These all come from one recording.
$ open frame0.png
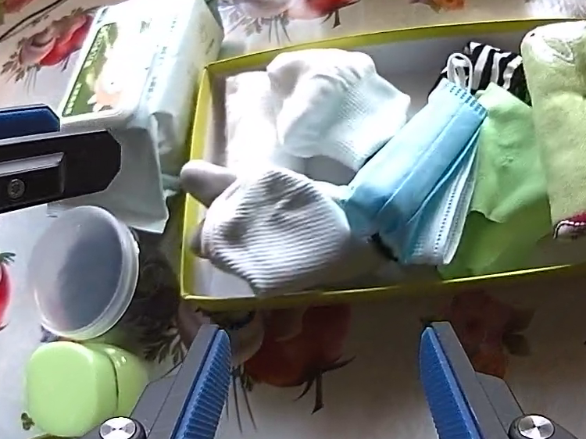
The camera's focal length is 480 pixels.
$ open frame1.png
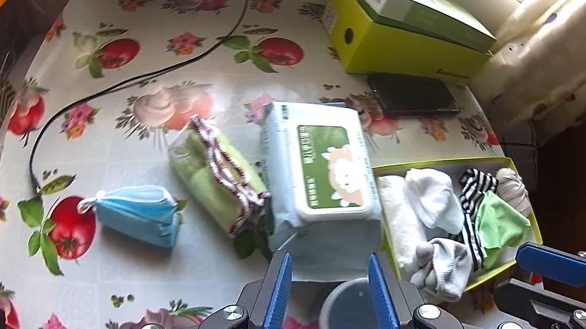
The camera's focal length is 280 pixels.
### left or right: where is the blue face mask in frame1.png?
Left.

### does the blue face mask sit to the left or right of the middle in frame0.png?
Right.

